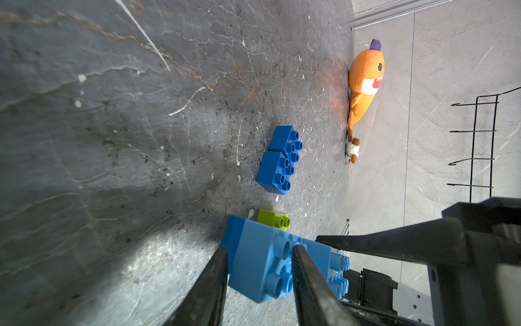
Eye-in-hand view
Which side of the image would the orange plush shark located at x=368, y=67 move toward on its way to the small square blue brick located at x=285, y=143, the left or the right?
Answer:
left
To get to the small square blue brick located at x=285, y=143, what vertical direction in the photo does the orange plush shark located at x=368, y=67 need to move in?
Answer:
down
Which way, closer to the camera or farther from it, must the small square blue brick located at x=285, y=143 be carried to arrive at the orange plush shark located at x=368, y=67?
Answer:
farther
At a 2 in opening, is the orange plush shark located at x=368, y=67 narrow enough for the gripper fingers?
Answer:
no
